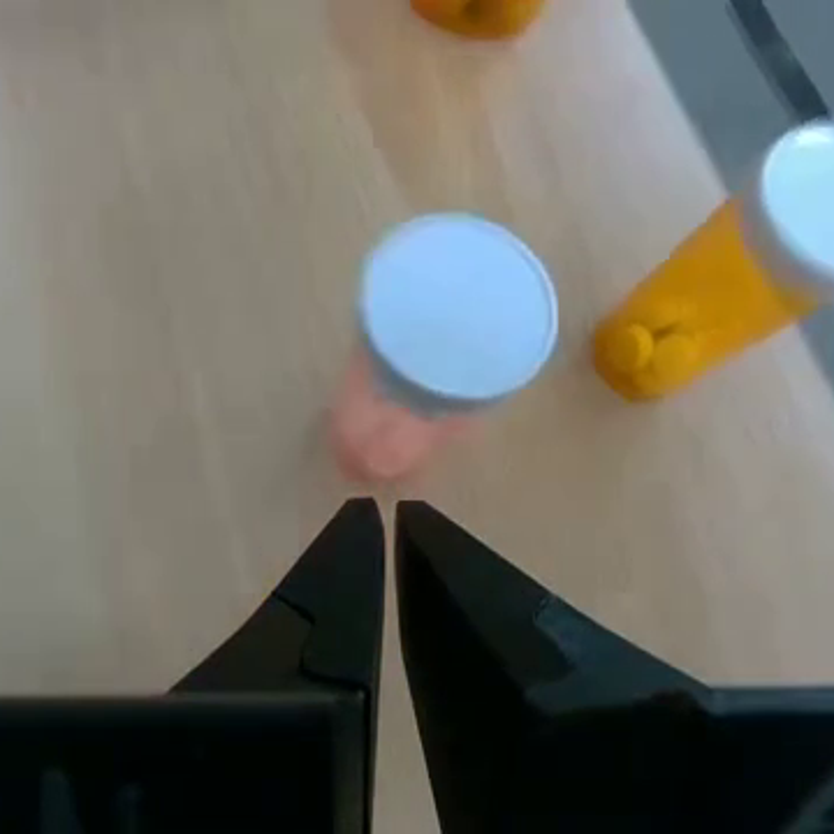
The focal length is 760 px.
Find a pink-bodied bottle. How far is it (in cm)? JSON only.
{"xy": [457, 304], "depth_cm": 9.7}
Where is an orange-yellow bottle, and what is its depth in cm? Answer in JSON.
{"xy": [811, 242], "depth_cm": 10.8}
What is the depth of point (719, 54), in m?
1.454
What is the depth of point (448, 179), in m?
0.176
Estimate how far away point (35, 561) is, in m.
0.141
